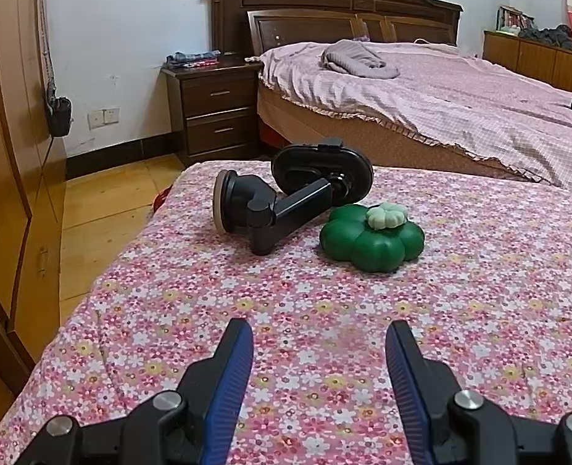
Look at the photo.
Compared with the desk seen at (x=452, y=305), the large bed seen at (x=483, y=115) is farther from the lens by 0.7 metres.
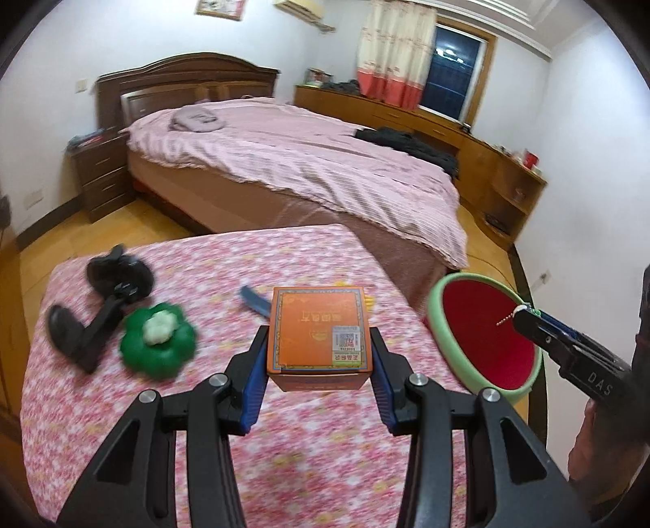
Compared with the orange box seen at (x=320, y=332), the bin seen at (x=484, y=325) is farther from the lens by 0.3 metres.
